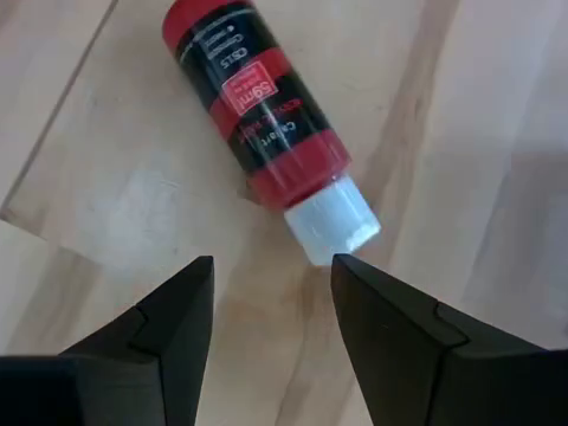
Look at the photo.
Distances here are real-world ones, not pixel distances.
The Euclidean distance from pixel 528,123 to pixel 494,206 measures 4.2 centimetres.
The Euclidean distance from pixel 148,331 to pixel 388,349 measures 4.9 centimetres.
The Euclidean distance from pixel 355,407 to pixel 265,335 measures 4.4 centimetres.
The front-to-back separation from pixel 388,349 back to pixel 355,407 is 6.8 centimetres.
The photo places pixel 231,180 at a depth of 15.1 centimetres.
